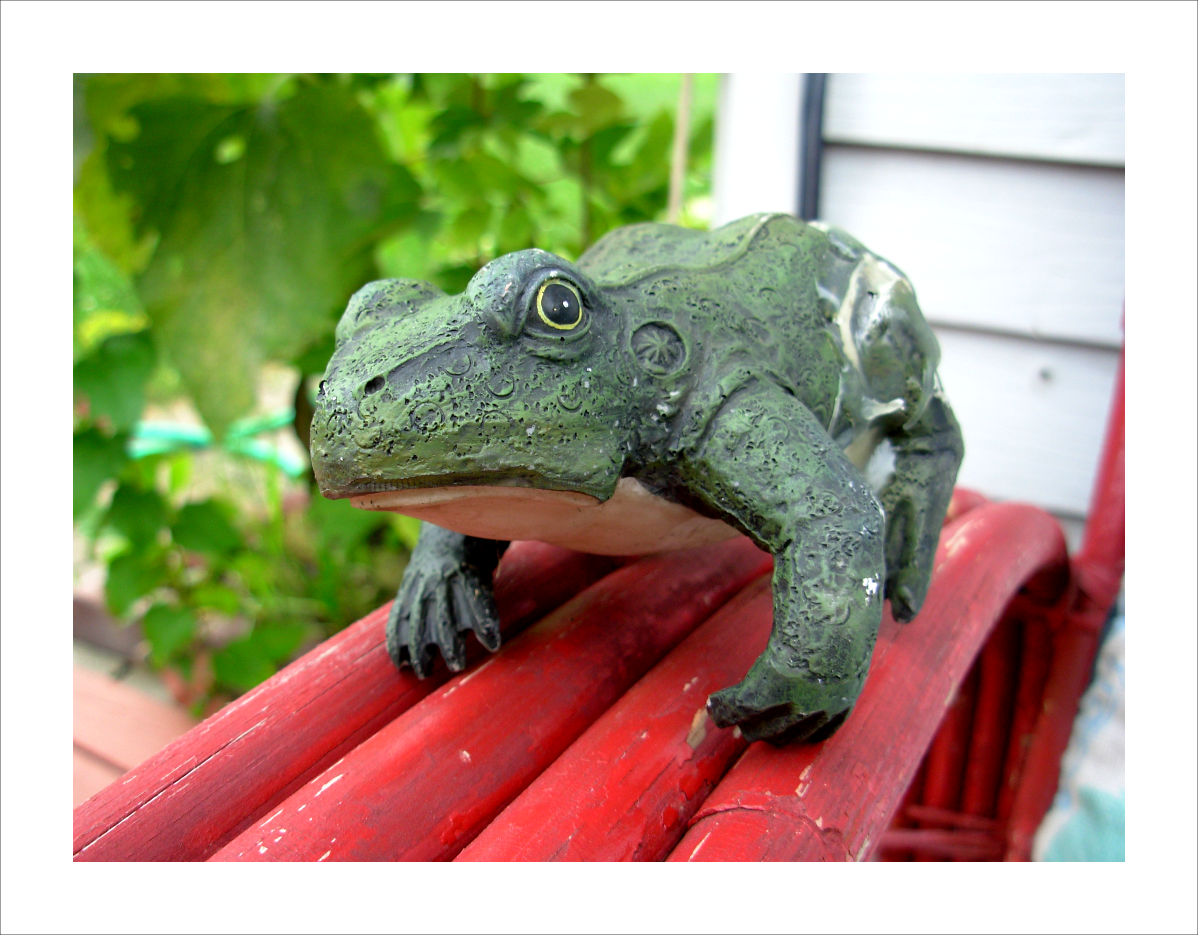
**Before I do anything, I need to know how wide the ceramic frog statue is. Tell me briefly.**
Probably around 0.121 meters.

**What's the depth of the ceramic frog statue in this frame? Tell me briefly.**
0.284 meters or so.

